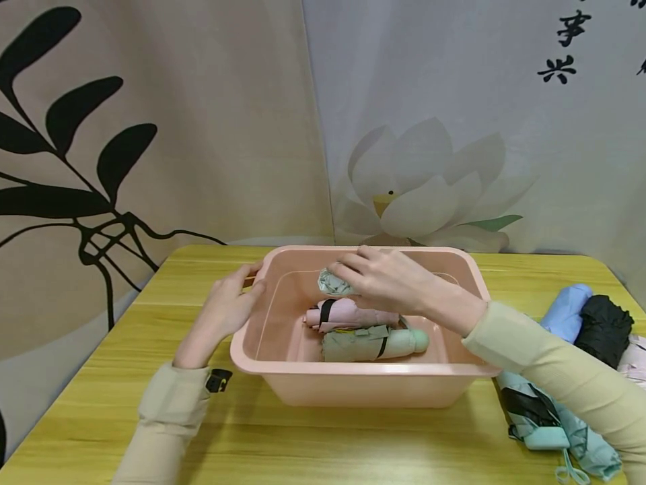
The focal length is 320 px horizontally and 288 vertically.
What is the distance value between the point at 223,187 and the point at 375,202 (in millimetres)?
302

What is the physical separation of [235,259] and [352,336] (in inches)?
15.43

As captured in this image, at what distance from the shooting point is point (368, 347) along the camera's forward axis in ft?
1.620

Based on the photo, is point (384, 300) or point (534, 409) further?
point (534, 409)

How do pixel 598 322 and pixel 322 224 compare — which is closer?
pixel 598 322

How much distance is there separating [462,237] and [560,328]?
0.286 metres

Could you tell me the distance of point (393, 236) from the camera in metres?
0.708

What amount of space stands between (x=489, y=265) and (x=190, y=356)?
2.007 ft

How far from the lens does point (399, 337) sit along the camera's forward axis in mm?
498

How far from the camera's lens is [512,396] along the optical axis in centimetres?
42.7

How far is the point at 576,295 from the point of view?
1.753ft

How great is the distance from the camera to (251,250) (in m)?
0.800

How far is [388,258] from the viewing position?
340 millimetres

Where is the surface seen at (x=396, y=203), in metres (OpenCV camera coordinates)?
(0.150, -0.089, 0.643)

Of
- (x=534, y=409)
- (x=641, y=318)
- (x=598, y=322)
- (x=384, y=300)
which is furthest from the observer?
(x=641, y=318)

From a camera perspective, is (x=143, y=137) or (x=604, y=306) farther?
(x=143, y=137)

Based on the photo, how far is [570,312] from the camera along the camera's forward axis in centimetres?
50.0

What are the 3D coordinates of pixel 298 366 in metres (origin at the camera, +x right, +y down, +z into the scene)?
(-0.027, 0.152, 0.365)

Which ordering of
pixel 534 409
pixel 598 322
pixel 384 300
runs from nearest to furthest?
pixel 384 300
pixel 534 409
pixel 598 322

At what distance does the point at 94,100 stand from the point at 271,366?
52.5 centimetres

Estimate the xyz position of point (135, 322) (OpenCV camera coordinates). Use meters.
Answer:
(-0.335, 0.160, 0.630)

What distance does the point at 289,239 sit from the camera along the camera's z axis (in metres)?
0.763

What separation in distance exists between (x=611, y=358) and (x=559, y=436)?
16.7 cm
